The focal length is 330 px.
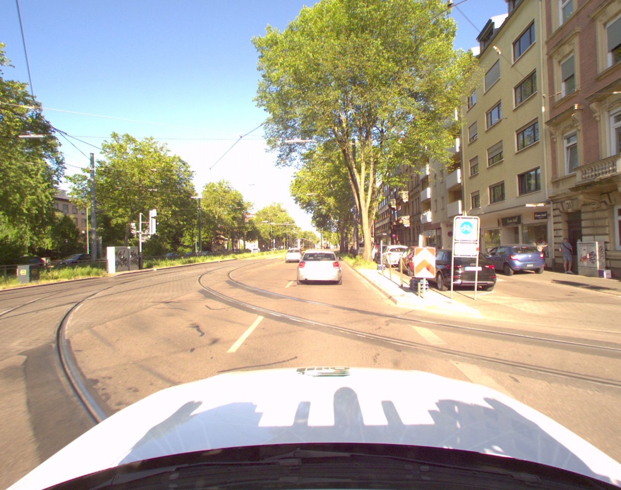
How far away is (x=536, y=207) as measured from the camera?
18.0 metres

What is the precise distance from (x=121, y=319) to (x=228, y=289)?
4668 millimetres

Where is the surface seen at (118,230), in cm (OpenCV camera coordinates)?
(-4329, -335, 7565)

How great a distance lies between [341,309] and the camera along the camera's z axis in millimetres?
7602

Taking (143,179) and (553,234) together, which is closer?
(553,234)

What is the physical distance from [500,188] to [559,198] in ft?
23.6

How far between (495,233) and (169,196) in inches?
1545

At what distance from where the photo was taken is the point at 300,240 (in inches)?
3103

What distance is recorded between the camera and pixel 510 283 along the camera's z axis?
12356 mm

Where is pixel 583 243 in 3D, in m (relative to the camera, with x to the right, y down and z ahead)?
(12.29, -0.09, 14.57)

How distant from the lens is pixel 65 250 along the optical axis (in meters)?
54.3

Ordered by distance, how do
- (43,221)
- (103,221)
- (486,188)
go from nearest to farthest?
(486,188) < (43,221) < (103,221)

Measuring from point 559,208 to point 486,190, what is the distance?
844cm

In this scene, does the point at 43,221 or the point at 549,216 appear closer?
the point at 549,216

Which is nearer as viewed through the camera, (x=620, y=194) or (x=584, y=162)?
(x=620, y=194)

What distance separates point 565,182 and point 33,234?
202ft

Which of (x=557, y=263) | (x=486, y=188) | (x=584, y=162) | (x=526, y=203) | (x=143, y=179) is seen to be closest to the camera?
(x=584, y=162)

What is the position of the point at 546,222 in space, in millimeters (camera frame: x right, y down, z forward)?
(12928, -1240, 17780)

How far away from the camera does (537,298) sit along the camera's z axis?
361 inches

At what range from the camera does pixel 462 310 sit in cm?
707

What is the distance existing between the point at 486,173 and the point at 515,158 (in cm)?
411

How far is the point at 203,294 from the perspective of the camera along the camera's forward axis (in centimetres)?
1044

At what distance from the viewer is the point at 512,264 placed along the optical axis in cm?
1606
